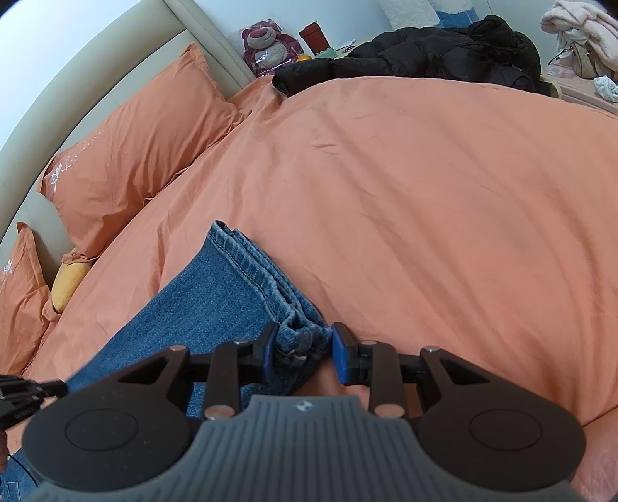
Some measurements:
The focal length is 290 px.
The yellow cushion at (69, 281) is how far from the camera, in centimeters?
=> 64.1 centimeters
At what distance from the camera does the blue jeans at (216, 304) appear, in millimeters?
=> 185 millimeters
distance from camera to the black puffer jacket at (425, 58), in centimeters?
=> 51.1 centimeters
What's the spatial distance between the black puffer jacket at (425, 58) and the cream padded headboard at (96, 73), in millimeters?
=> 1055 millimeters
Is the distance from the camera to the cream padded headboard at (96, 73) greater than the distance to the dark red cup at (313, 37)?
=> no
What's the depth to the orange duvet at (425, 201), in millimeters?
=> 169 millimeters
